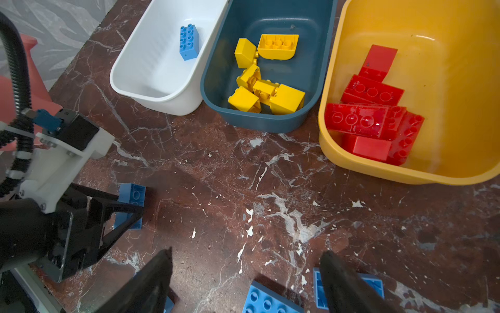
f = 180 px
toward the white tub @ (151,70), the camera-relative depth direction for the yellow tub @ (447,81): farther
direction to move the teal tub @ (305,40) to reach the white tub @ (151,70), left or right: left
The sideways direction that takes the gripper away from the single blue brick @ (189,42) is right.
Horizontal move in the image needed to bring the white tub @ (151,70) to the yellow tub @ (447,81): right.
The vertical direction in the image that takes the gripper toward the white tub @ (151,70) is up.
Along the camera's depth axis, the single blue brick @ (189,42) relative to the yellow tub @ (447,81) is farther.
